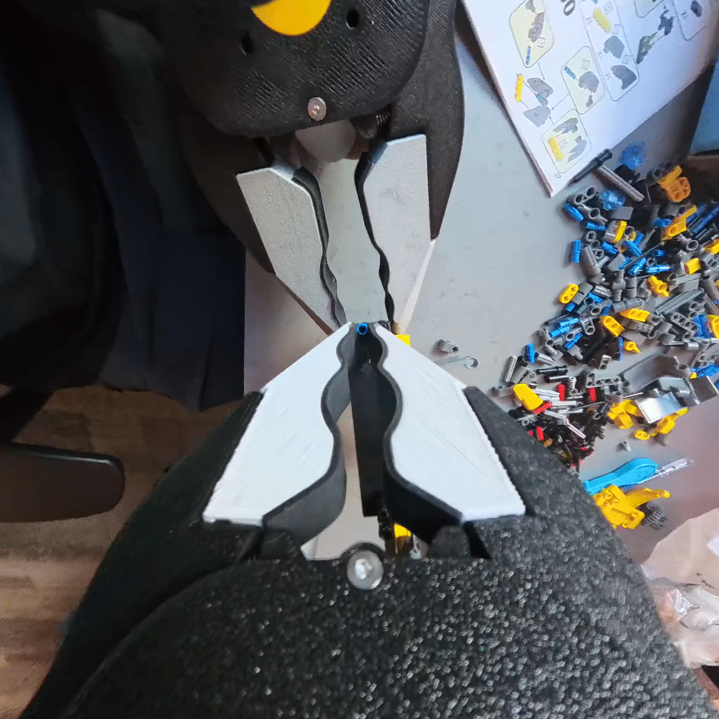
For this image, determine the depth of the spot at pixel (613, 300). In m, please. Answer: Looks like 0.252 m.
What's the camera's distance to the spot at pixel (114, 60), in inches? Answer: Close to 9.4 in.
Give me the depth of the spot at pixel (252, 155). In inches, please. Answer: Roughly 4.5 in from the viewpoint.
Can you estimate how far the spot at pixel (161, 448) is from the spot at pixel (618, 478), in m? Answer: About 1.190 m, straight-line.
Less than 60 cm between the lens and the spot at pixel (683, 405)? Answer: yes
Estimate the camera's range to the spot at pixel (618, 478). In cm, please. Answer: Close to 32.9 cm.
